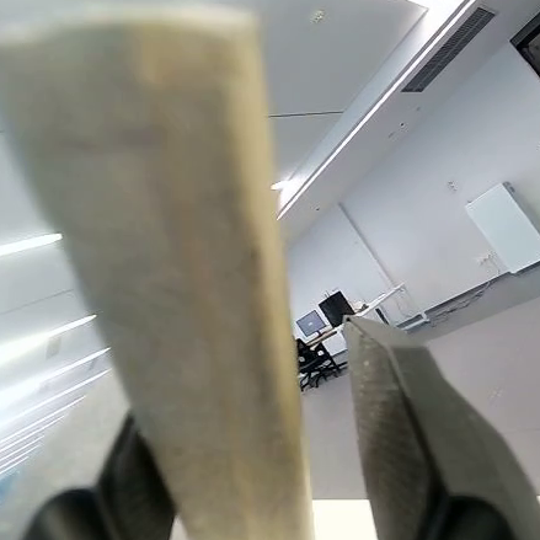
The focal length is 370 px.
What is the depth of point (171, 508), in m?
0.072
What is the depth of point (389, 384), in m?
0.070
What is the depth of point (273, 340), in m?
0.060
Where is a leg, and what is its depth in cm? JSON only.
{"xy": [170, 293], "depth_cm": 5.3}
